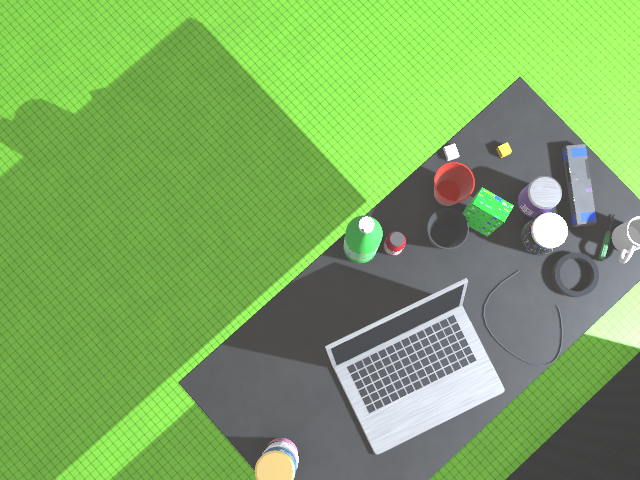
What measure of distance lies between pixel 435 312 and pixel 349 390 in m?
0.255

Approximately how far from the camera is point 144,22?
306.5cm

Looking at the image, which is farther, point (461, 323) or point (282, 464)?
point (461, 323)

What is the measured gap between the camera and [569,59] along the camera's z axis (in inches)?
119.81

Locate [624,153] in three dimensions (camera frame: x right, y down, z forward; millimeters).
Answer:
(995, -283, 2995)

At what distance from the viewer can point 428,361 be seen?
6.609ft

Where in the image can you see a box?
(579, 185)

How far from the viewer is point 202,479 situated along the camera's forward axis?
2842 millimetres

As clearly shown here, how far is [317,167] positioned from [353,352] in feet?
3.724

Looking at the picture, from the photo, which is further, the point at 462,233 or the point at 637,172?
the point at 637,172

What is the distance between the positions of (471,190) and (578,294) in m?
0.338

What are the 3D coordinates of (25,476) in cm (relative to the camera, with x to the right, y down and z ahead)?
(-91.4, 73.4, 284.5)

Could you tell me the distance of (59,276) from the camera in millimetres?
2938

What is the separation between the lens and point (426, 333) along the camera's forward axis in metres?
2.024

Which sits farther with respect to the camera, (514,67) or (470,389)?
(514,67)

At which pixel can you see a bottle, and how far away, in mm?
(394, 243), 1952 mm

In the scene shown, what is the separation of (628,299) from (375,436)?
1.292 metres

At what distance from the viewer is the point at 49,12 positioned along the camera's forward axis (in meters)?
3.071

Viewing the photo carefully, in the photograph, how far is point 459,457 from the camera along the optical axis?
9.353 feet
